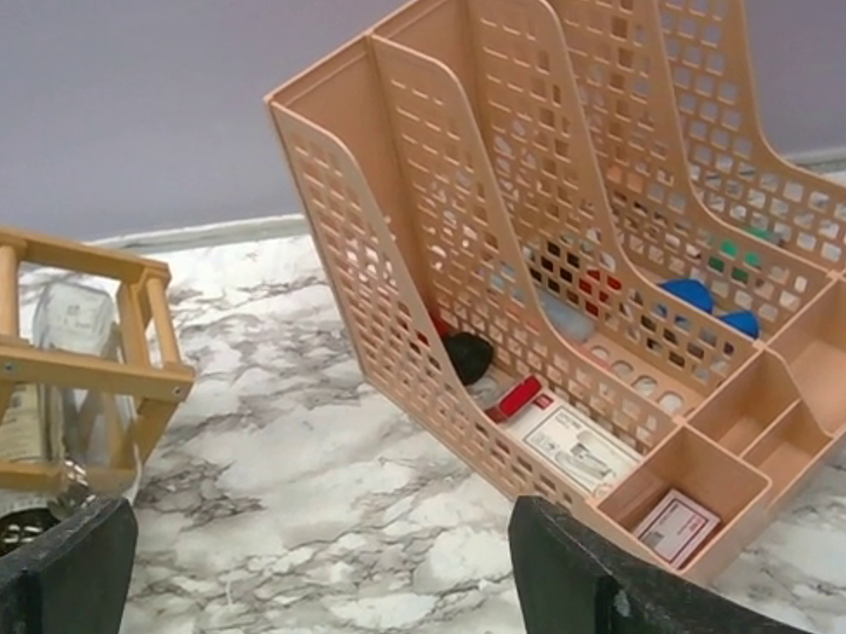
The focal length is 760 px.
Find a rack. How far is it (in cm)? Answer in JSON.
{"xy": [501, 129], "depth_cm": 55.0}
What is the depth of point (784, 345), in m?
0.503
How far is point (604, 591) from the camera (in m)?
0.096
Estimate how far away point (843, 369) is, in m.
0.522
